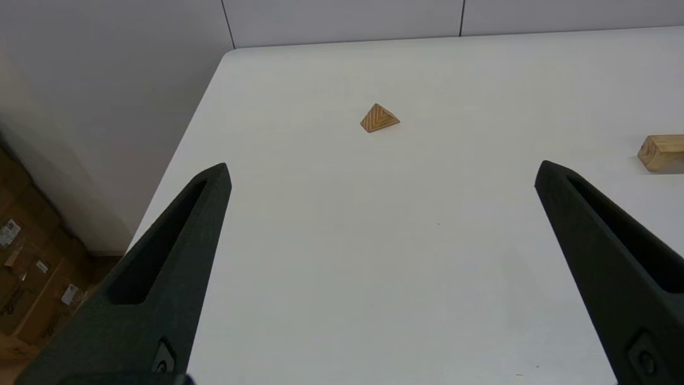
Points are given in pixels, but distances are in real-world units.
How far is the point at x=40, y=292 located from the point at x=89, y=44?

717 millimeters

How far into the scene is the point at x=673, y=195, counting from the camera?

407 millimeters

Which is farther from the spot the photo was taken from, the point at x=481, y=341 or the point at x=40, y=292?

the point at x=40, y=292

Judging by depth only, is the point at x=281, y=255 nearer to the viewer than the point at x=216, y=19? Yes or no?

yes

